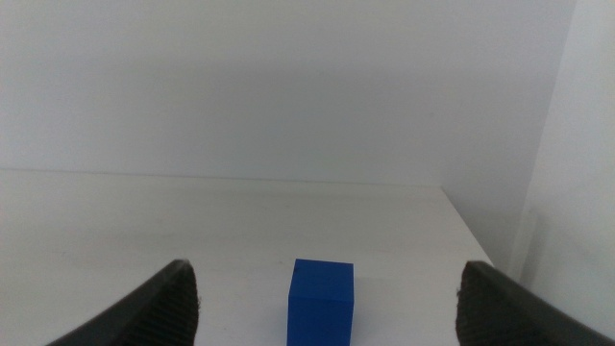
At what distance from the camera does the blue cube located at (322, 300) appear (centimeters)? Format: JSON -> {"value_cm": 32.4}
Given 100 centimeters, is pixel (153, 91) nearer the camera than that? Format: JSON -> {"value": true}
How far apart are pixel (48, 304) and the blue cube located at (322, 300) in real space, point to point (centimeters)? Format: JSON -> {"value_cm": 24.8}
